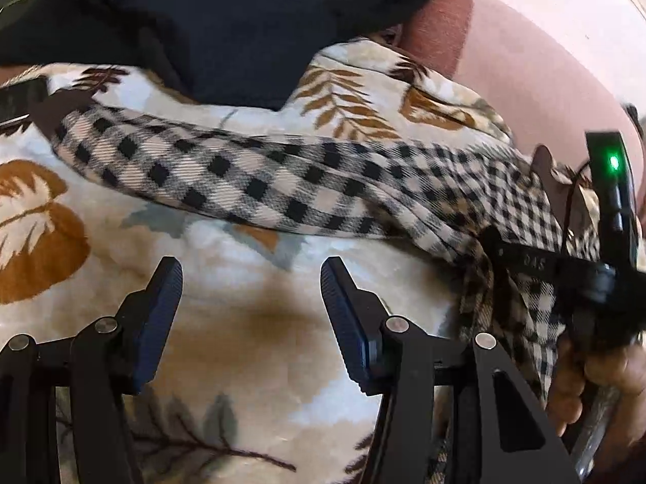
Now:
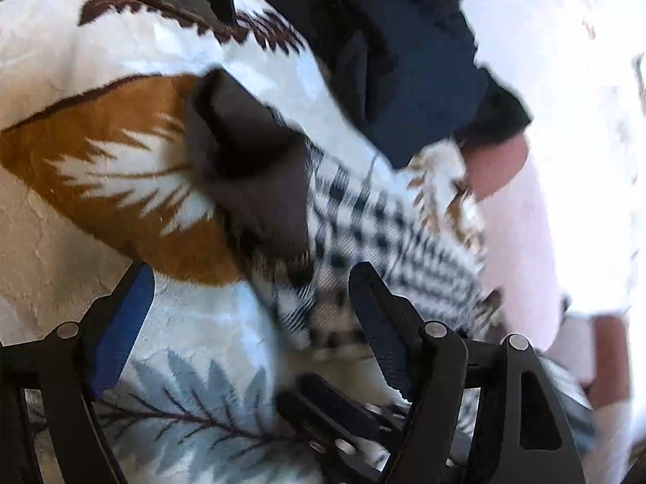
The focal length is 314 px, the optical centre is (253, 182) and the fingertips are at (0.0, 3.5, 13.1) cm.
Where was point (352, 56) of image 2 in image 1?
[149, 51]
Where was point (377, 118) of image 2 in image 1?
[197, 80]
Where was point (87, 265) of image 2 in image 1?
out of view
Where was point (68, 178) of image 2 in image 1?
out of view
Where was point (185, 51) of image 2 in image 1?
[0, 152]
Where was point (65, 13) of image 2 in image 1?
out of view
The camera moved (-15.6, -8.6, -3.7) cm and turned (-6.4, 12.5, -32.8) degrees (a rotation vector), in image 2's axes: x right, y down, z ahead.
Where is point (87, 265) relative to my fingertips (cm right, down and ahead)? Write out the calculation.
Match in image 1: out of view, so can't triangulate
Depth ≈ 11.5 cm
Right of the camera ≈ -6.9 cm
Down from the camera ≈ 3.5 cm
From the fingertips = (right, down, depth) − fingertips = (-6.9, 3.5, 11.5) − (0.0, 3.5, 13.1) = (-6.9, 0.0, -1.6) cm
Between the fingers? no
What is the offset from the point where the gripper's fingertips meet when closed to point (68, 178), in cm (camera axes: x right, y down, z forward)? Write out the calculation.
Match in image 1: out of view, so can't triangulate
Depth ≈ 12.1 cm
Right of the camera ≈ -8.1 cm
Down from the camera ≈ -0.2 cm
From the fingertips = (right, down, depth) − fingertips = (-8.1, -0.2, 12.1) − (0.0, 3.5, 13.1) = (-8.1, -3.7, -1.0) cm
Between the fingers? no
